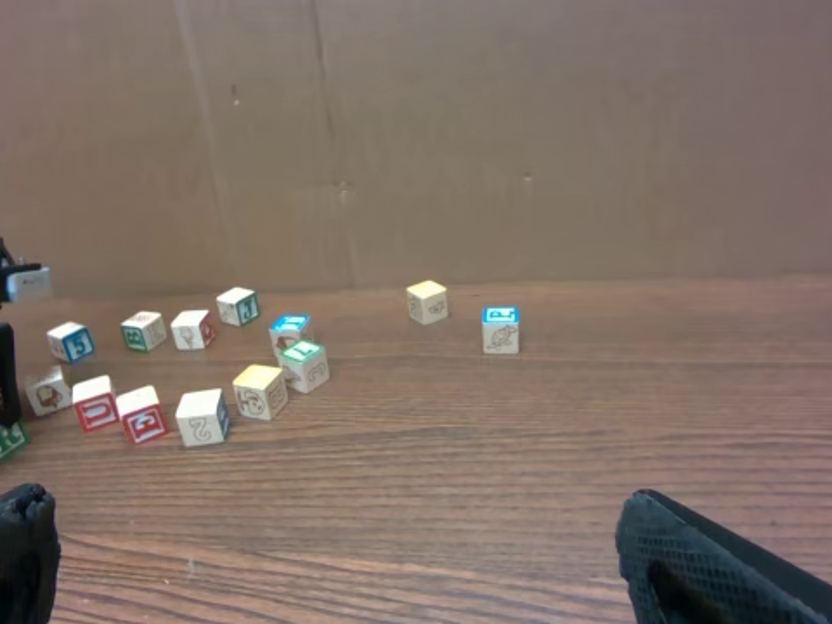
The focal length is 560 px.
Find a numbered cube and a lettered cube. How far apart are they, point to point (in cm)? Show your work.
Numbered cube: at (500, 318), depth ~ 47.5 cm
Lettered cube: at (96, 397), depth ~ 45.3 cm
Offset in the image plane ~ 33.8 cm
Depth offset = 47.5 - 45.3 = 2.2 cm
Distance = sqrt(offset in the image plane**2 + depth offset**2) = sqrt(33.8**2 + 2.2**2) = 33.9 cm
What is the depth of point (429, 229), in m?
0.612
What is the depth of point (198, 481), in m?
0.387
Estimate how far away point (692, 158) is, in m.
0.527
